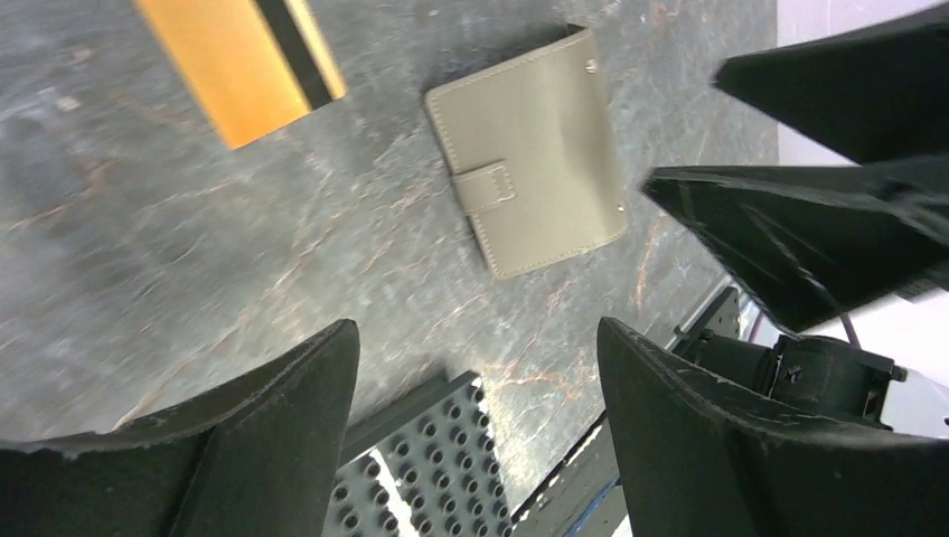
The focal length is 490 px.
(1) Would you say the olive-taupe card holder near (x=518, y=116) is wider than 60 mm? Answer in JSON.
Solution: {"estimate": true}
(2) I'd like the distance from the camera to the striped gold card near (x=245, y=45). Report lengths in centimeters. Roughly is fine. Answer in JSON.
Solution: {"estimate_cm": 17}
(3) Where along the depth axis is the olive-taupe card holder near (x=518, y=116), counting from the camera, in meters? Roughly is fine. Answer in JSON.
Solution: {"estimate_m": 0.23}
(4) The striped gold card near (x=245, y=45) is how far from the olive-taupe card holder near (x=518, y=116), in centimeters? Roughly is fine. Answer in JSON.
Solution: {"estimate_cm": 12}
